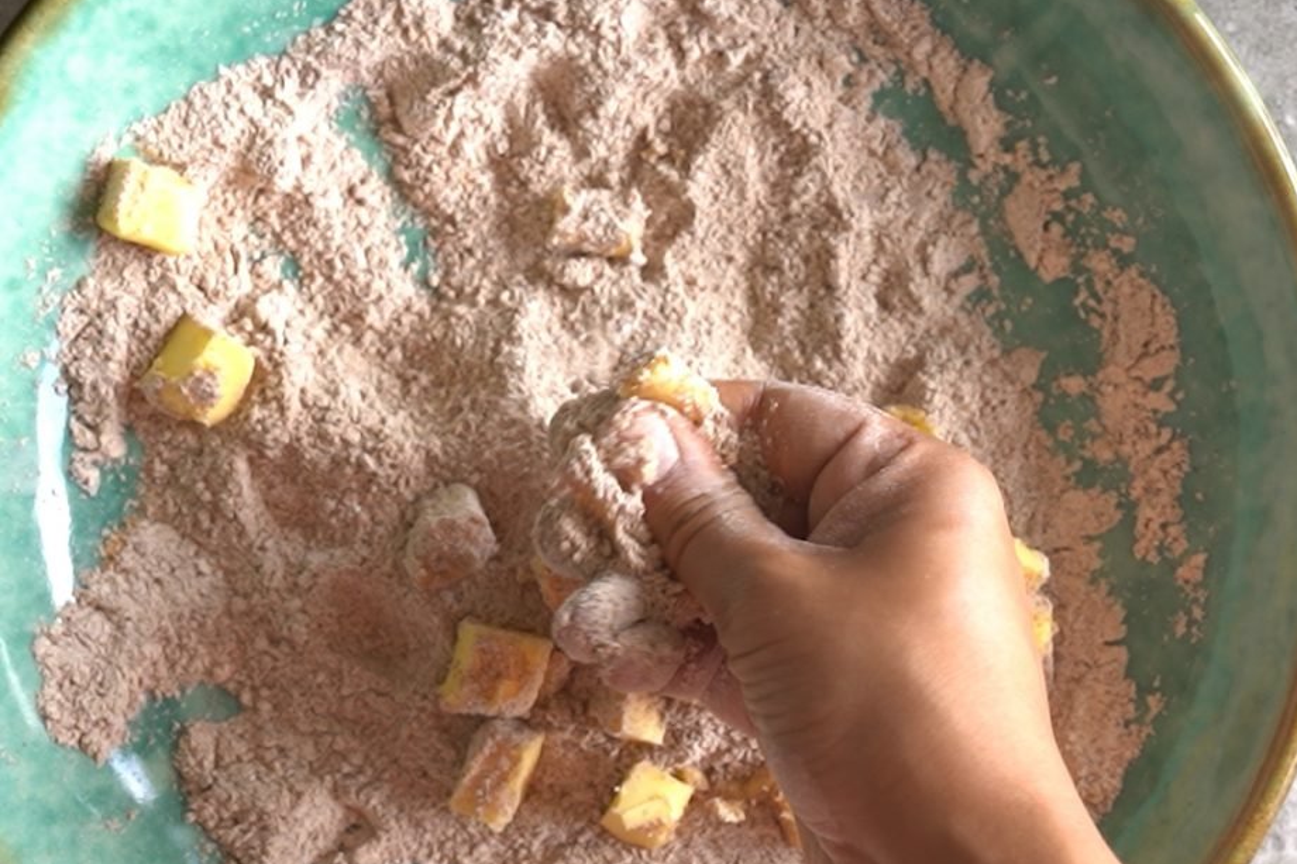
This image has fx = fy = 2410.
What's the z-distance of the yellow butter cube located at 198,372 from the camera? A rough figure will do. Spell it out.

fifty-four centimetres

